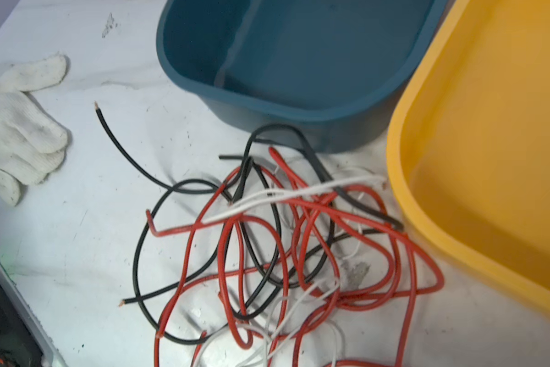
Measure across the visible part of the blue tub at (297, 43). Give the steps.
Real span ≈ 15.0 cm
Edges: (158, 55), (422, 55)
Span in pixels = 422 - 158 = 264 px
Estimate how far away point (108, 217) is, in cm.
26.3
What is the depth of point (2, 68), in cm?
36.6
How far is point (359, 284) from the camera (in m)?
0.190
